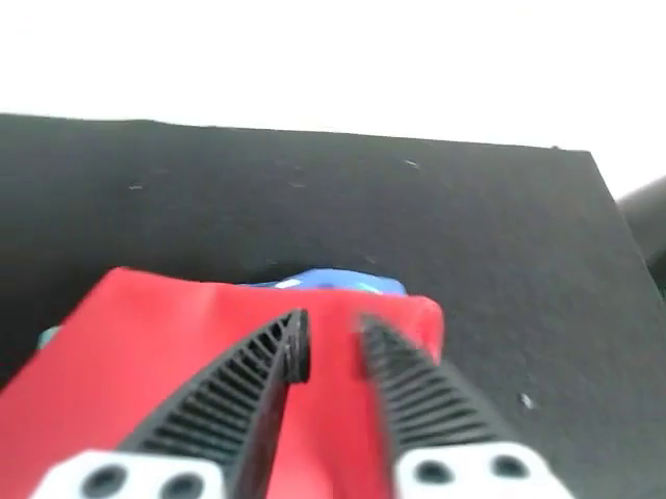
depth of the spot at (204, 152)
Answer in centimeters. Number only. 33.9
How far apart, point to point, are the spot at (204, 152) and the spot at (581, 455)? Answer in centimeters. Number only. 32.3
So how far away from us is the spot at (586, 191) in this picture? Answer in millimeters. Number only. 410
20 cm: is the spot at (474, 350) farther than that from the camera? Yes
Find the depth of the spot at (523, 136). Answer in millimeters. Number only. 448
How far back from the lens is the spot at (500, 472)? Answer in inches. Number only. 2.9
